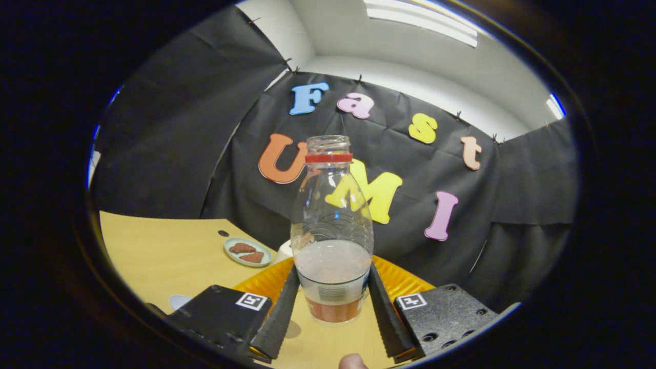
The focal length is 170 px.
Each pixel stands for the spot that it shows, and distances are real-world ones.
<question>How far from the point at 382,76 is the point at 335,288? A rough figure will do. Say it as you would aloud.</question>
<answer>Two hundred eight centimetres.</answer>
<question>Compute the norm of the vector from the point at 273,135 to the point at 389,158. A rough figure will do. Say it as you would aloud.</question>
<answer>Seventy-five centimetres.</answer>
<question>Can you tell me whether the point at 382,76 or the point at 335,288 is closer to the camera?</question>
<answer>The point at 335,288.</answer>
